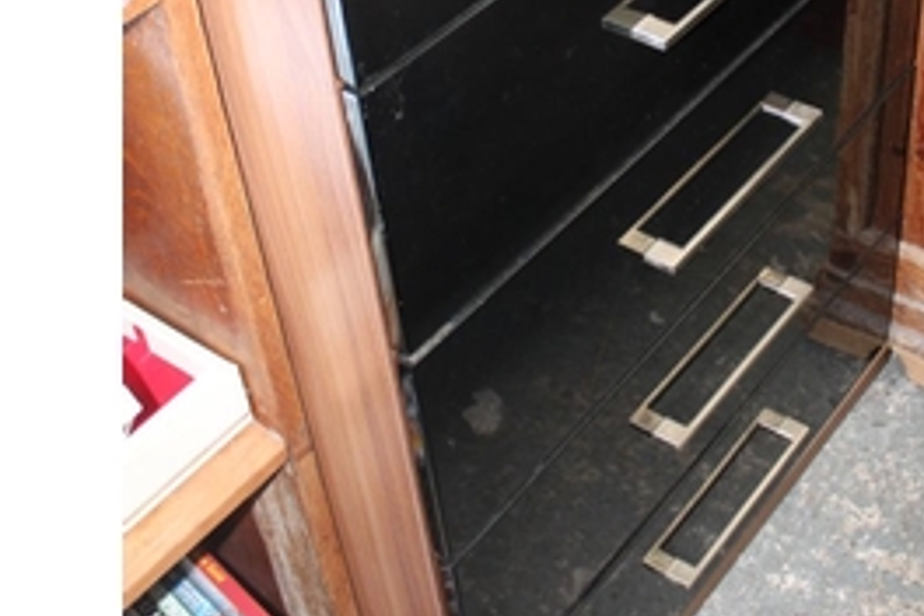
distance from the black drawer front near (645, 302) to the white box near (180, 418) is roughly 0.42 m
